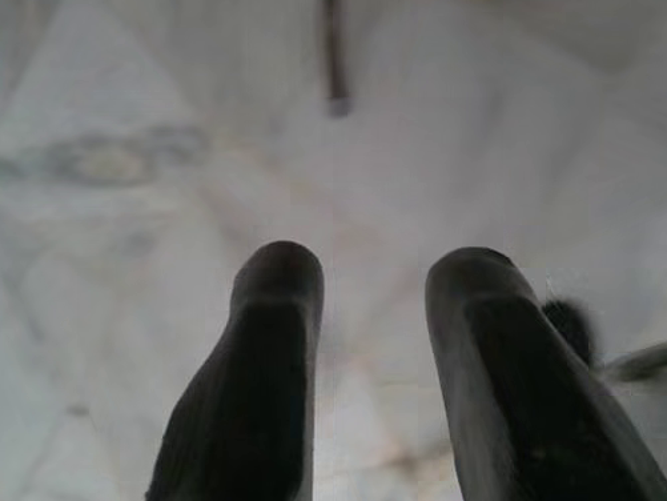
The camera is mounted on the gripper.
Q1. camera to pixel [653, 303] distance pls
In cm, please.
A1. 57.6 cm

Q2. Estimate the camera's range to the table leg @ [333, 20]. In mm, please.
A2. 564 mm

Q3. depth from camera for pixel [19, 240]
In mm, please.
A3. 796 mm

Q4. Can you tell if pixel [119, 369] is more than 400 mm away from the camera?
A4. Yep

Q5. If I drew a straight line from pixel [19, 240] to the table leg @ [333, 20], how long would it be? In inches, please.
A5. 21.9 in

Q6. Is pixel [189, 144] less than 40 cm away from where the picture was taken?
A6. Nope

